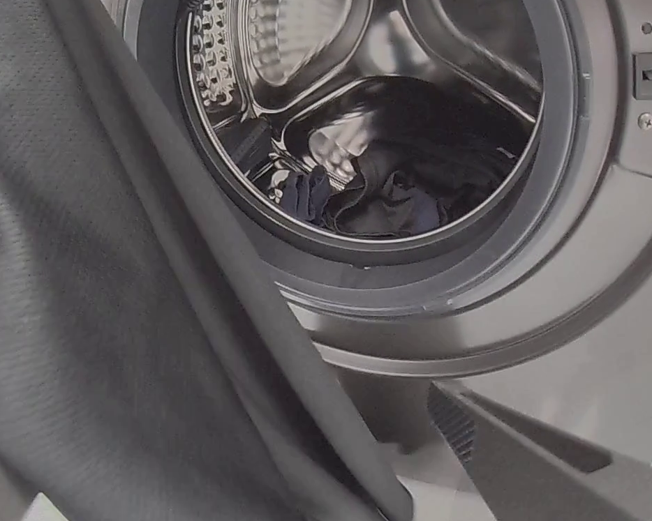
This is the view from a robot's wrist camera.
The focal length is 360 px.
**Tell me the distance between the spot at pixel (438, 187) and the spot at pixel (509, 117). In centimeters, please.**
14.0

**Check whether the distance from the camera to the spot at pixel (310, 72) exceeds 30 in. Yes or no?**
No.

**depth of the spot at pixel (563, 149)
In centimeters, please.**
16.1

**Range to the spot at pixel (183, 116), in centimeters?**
30.9

